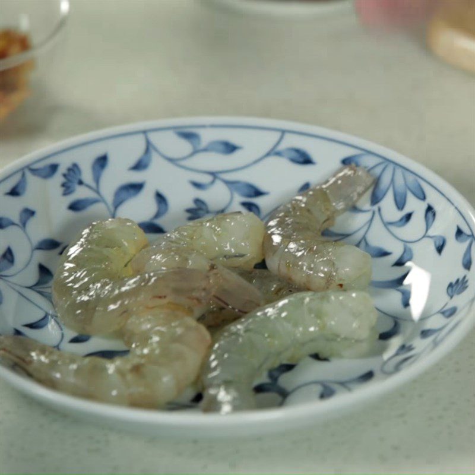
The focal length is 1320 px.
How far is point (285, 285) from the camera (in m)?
0.475
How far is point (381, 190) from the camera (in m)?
0.528
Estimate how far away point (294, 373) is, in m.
0.445
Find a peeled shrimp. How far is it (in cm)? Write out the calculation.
Position in the image: (127, 291)
Endpoints: (56, 275), (257, 291)
Apparent span = √((257 − 56)² + (291 − 275)²) = 202 px
Actual span ≈ 7.0 cm
Distance = focal length × actual span ÷ apparent span = 1320 × 7.0 ÷ 202 = 45.7 cm
